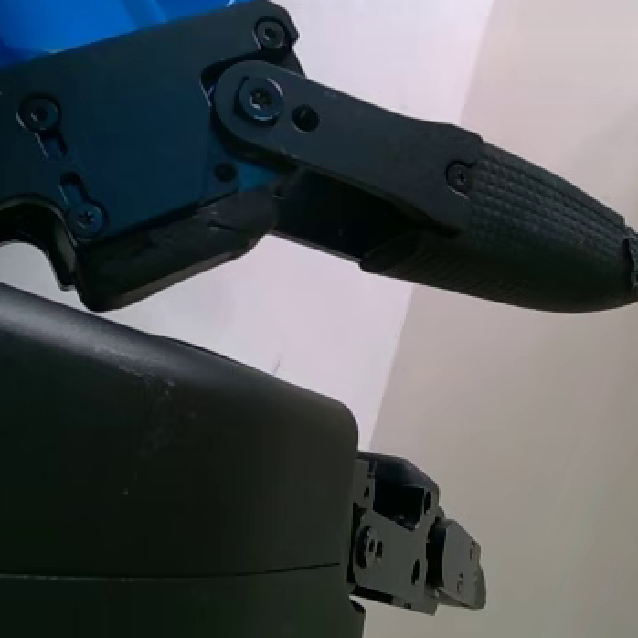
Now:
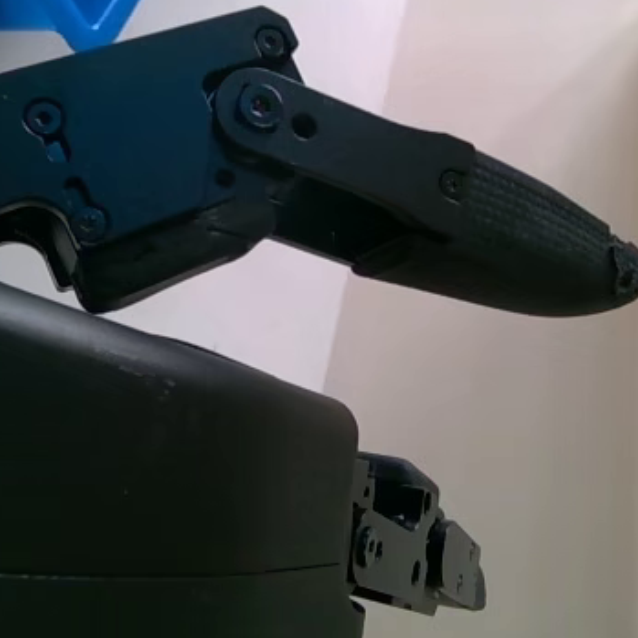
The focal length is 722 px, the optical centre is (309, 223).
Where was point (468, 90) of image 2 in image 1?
[548, 104]
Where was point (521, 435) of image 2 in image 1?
[582, 465]
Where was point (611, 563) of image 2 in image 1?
out of view
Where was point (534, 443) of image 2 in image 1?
[595, 473]
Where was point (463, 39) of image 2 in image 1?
[545, 50]
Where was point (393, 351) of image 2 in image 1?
[454, 367]
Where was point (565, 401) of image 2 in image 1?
[631, 433]
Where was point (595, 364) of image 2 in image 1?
out of view
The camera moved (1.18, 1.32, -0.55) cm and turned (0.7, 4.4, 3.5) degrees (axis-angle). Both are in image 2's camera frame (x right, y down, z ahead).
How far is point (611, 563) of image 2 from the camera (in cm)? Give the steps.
Match in image 1: out of view, so can't triangulate
Depth by eye ≈ 58.7 cm
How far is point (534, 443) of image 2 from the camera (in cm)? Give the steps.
Match in image 1: (595, 473)
Lens distortion: small
Corrected for the turn = (595, 473) rotated by (-0.7, -4.4, -3.5) degrees = (548, 460)
Parallax in y = 460 − 443 = 17 px
Pixels from centre = 460 − 223 = 237 px
Depth = (focal length × move down − pixels from centre × move ahead) / parallax = (722 × 1.32 − 237 × (-0.55)) / 17 = (953.04 − (-130.35)) / 17 = 1083.39 / 17 = 63.7 cm
